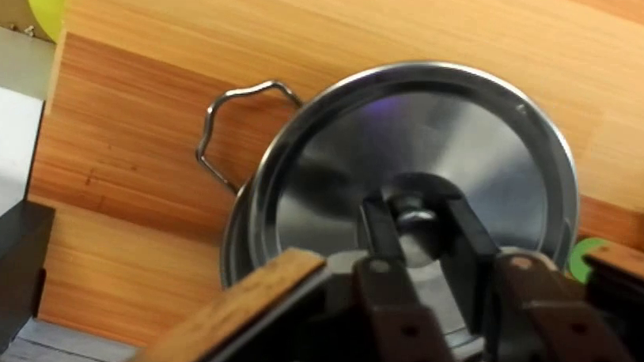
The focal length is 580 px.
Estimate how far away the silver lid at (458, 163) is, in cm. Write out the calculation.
Actual size ~ 9.2 cm
Opposite edges: (260, 164), (573, 163)
Apparent size = sqrt((573 - 260)**2 + (164 - 163)**2) = 313 px
Distance from the camera = focal length * actual size / apparent size = 580 * 9.2 / 313 = 17.0 cm
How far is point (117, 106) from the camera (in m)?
0.20
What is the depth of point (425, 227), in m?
0.16
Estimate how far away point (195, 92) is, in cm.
19.6
